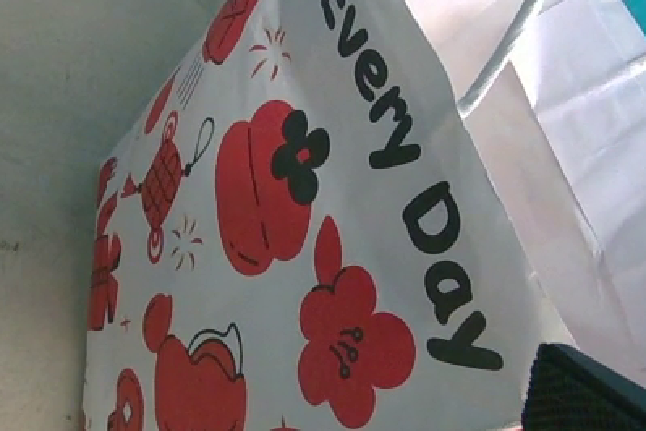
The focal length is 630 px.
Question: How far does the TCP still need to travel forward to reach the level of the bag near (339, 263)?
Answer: 6.9 centimetres.

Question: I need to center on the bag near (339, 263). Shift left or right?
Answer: Right.

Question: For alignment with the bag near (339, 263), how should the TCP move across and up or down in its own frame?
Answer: Right by 2.7 centimetres; down by 2.8 centimetres.

